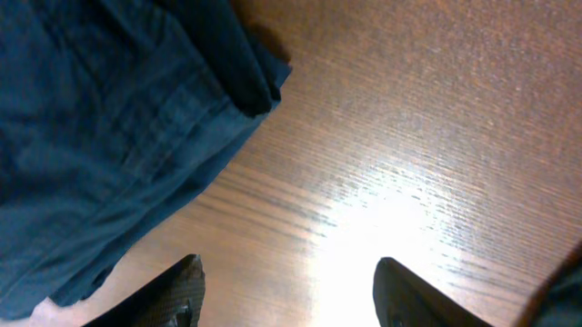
Question: How far must the end effector travel sideways and vertically to aim directly at the navy cloth at (140, 80)? Say it as you would aloud.
Answer: left by eight centimetres; up by five centimetres

Question: How far does the hand have to reach forward to get level with the navy cloth at (140, 80)? Say it as you would aloud.
Answer: eight centimetres

